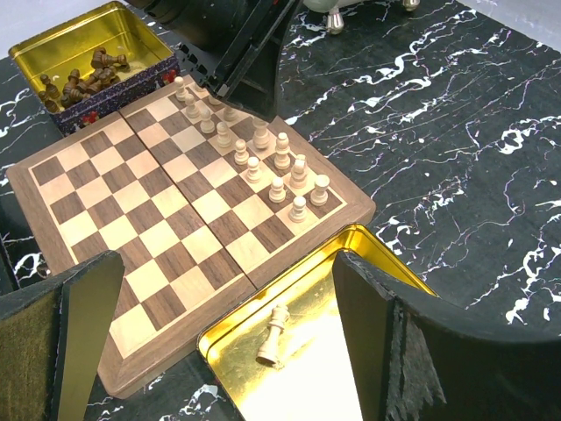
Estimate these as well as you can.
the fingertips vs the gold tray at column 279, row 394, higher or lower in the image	Higher
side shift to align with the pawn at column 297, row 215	Right 5.8 centimetres
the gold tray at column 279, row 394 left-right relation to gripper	Right
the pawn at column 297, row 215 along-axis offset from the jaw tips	14.4 centimetres
